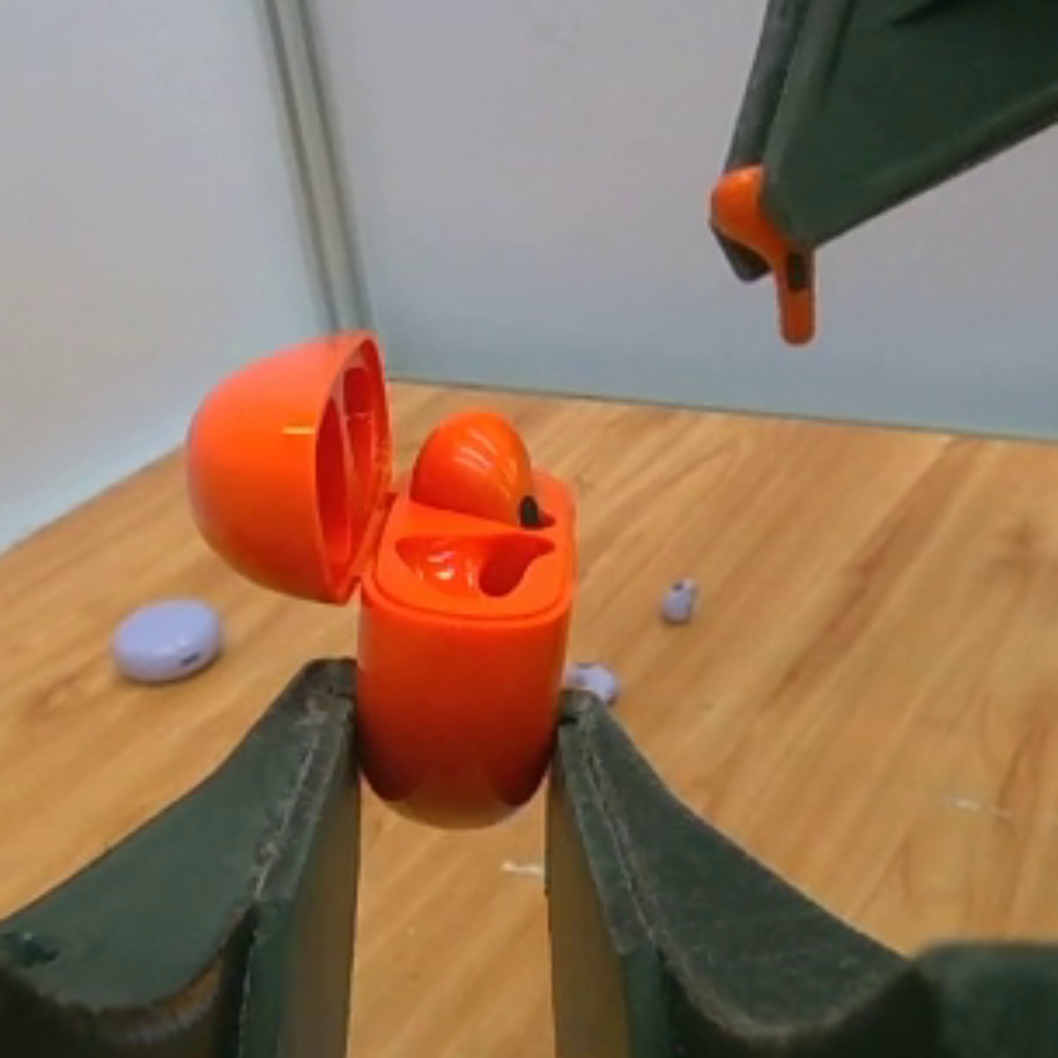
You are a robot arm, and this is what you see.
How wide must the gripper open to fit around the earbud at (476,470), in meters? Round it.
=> roughly 0.01 m
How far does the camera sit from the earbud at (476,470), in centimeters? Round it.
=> roughly 14 cm
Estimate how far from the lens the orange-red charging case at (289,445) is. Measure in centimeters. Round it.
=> roughly 13 cm
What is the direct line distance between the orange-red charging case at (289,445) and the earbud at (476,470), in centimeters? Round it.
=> roughly 2 cm
